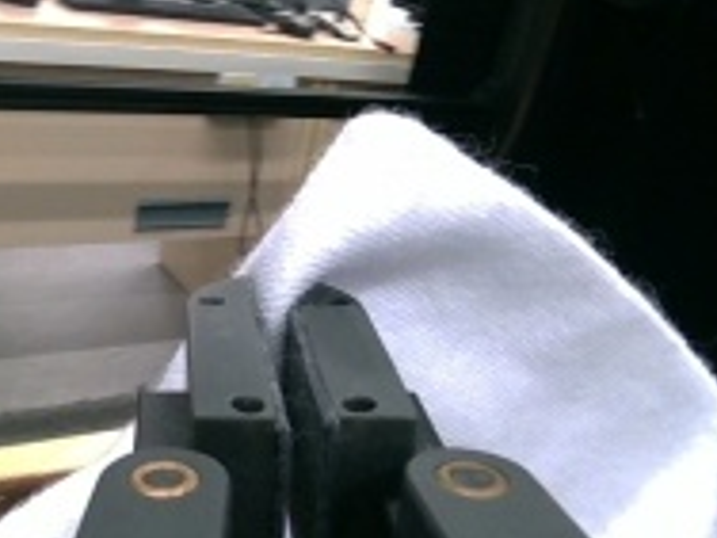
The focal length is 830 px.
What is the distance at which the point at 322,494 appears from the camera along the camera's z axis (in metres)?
0.08

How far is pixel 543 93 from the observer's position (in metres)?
1.57

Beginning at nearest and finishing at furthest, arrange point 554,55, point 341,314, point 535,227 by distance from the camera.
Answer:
point 341,314
point 535,227
point 554,55

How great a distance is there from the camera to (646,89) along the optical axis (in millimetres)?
1607

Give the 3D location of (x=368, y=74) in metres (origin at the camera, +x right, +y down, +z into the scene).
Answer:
(0.010, -0.382, 1.687)

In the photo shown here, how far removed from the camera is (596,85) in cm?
166.9

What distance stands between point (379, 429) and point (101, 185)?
1.56 metres

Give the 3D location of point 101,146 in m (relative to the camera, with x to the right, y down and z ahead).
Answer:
(-0.486, -0.233, 1.517)

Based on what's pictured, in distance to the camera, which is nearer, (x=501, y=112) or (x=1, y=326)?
(x=501, y=112)

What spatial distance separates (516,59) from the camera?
154.4cm

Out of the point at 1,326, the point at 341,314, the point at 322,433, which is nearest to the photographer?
the point at 322,433

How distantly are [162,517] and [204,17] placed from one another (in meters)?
1.78

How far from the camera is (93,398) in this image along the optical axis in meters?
1.63

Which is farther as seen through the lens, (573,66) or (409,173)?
(573,66)

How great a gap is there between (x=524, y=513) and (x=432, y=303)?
0.220 ft

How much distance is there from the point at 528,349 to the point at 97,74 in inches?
53.61

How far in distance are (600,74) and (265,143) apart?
63.9 centimetres

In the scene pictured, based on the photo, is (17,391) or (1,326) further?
(1,326)

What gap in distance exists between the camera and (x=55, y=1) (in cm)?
156.0

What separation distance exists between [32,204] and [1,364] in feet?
1.33

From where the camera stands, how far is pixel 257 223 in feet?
5.93

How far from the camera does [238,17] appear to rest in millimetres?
1788

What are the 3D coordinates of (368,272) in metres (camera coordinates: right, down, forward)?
(0.001, 0.001, 0.125)
